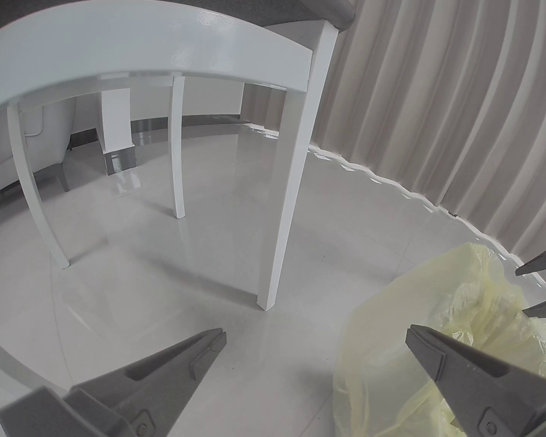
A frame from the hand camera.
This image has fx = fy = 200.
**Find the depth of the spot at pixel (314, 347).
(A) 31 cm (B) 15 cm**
A

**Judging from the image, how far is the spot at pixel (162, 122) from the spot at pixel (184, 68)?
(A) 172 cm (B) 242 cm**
A

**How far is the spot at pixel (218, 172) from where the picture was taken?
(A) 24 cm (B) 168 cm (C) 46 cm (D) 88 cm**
D

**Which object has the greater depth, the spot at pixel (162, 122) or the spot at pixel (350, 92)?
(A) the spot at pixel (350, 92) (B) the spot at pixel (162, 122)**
B

